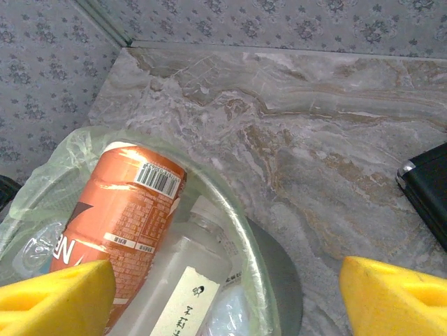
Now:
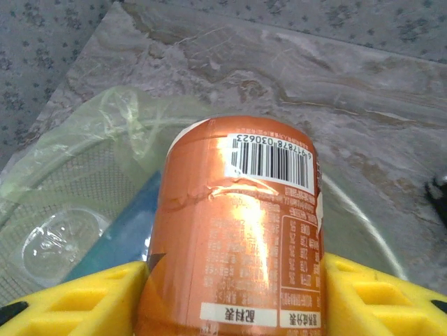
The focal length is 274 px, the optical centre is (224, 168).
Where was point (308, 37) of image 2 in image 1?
[284, 52]
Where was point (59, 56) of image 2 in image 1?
[81, 100]
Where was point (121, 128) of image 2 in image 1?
[82, 159]
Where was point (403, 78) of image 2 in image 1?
[373, 76]
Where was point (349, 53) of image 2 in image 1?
[321, 61]
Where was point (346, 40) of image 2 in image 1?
[319, 49]
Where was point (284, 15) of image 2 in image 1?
[260, 37]
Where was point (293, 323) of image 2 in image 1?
moved
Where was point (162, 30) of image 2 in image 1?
[160, 66]
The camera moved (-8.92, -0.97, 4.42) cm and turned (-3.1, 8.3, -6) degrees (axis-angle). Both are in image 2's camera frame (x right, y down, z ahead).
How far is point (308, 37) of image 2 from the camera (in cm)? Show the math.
Match in image 1: (284, 52)
Lens distortion: small
With the camera's turn undone = (284, 52) rotated by (3.1, -8.3, 6) degrees = (257, 42)
Shift in x = 257 - 308 = -51 px
Pixels from centre = 257 - 224 = 33 px
Depth = (focal length * move right - pixels from centre * move ahead) / shift = (274 * (-8.92) - 33 * 4.42) / (-51) = (-2444.08 - 145.86) / (-51) = -2589.94 / (-51) = 50.8 cm
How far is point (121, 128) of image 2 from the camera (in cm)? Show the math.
Match in image 1: (82, 159)
Lens distortion: small
With the camera's turn undone = (82, 159) rotated by (3.1, -8.3, 6) degrees = (29, 124)
Shift in x = 29 - 121 = -92 px
Pixels from centre = 29 - 224 = -195 px
Depth = (focal length * move right - pixels from centre * move ahead) / shift = (274 * (-8.92) - (-195) * 4.42) / (-92) = (-2444.08 - (-861.9)) / (-92) = -1582.18 / (-92) = 17.2 cm
